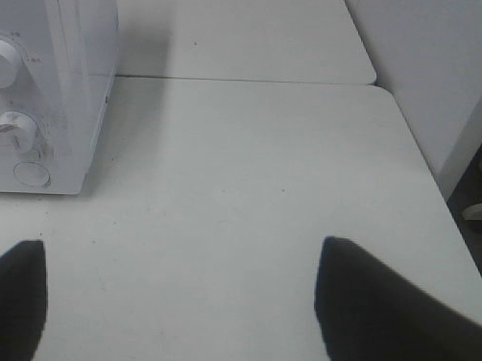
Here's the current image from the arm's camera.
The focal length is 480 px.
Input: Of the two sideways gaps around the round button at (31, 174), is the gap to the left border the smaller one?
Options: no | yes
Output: yes
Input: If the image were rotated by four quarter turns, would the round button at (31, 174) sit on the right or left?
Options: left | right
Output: left
